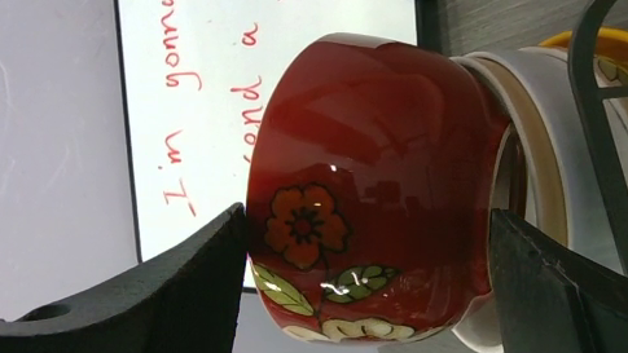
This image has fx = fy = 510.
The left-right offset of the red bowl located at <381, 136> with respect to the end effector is 2 millimeters right.
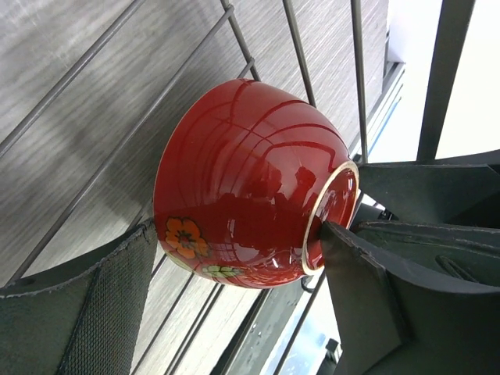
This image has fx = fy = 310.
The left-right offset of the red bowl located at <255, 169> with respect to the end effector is 5 millimeters right.
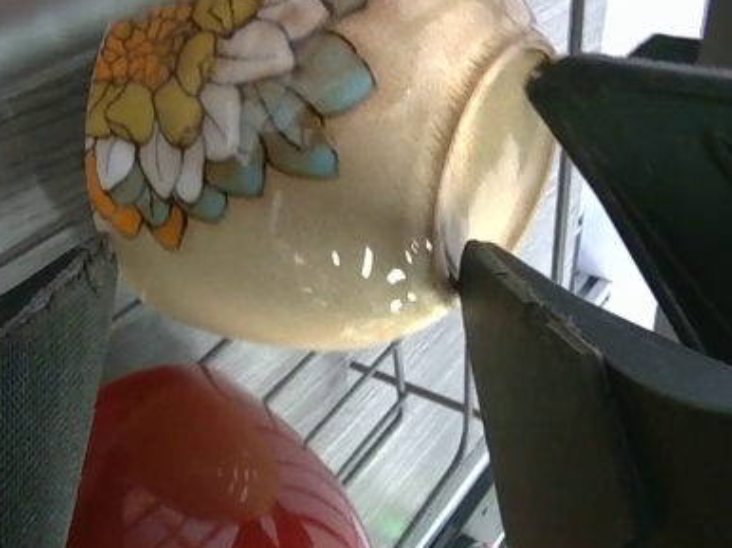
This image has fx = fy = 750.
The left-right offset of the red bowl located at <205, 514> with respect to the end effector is 17 millimeters left.
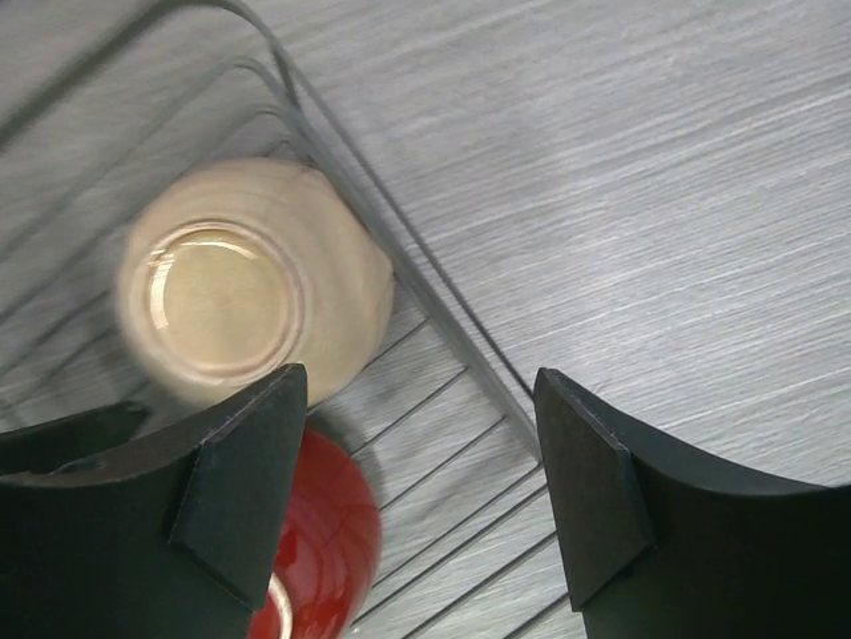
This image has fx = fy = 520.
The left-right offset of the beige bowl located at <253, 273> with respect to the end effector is 57 millimeters left.
